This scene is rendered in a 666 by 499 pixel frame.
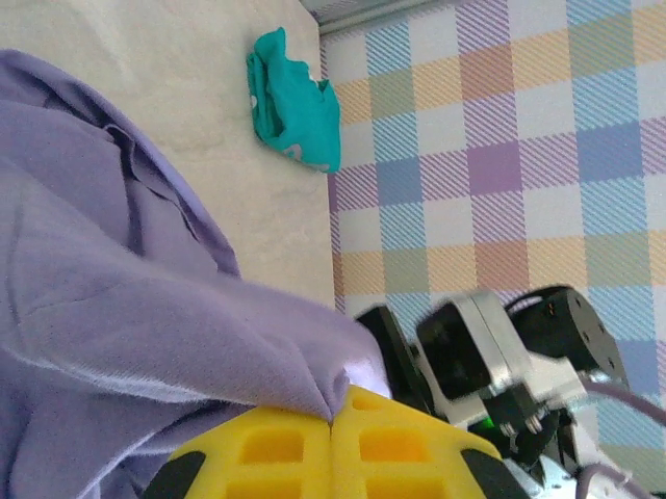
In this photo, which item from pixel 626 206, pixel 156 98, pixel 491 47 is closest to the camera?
pixel 156 98

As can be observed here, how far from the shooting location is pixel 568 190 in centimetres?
68.7

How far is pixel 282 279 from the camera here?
59.8 centimetres

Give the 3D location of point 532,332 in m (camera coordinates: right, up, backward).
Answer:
(0.122, -0.048, -0.242)

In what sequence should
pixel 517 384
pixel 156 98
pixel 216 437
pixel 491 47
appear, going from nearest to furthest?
pixel 216 437 → pixel 517 384 → pixel 156 98 → pixel 491 47

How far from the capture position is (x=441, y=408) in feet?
0.71

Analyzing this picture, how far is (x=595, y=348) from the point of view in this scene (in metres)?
0.23

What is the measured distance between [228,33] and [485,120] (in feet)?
1.54

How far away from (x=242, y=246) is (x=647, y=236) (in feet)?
2.07

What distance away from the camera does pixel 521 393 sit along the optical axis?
0.17 m

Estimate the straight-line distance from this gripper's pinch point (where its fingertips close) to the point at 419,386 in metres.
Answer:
0.14

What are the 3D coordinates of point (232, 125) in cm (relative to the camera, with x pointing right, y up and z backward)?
(-11.8, 15.7, -51.0)

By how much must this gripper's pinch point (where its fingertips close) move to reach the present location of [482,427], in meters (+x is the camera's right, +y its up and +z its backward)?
(0.108, -0.089, -0.191)

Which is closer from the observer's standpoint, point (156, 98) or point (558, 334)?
point (558, 334)

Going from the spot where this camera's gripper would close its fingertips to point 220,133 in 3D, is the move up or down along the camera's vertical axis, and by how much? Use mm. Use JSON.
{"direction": "up", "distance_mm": 175}

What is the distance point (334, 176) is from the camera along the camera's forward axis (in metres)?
0.85

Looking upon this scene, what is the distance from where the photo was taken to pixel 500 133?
728mm

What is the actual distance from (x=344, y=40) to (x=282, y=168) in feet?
1.28

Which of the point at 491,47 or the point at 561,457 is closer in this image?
the point at 561,457

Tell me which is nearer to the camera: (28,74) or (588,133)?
(28,74)

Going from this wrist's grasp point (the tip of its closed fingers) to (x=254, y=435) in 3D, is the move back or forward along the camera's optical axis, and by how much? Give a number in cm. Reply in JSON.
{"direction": "back", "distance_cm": 2.2}

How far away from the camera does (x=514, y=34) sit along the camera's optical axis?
0.71 meters

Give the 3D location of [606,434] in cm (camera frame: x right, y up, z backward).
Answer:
(46.5, -30.5, -67.4)

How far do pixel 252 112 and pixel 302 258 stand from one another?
0.23 m

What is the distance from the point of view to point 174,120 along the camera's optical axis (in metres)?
0.42

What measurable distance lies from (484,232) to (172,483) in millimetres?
756

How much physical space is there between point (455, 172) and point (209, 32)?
19.01 inches
